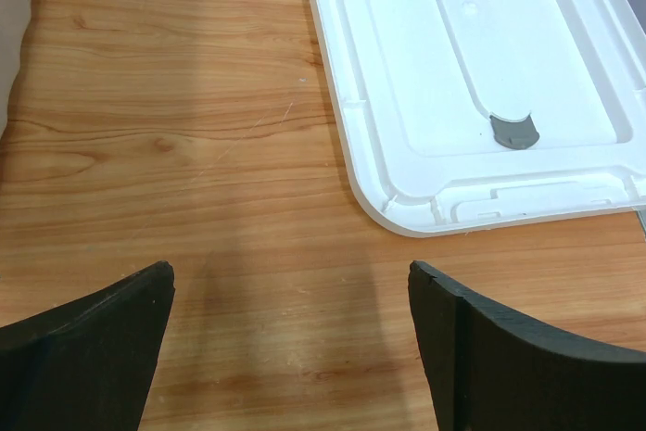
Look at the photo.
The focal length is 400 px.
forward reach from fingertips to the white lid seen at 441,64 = 14.5 cm
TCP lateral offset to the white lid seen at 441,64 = 8.7 cm to the right
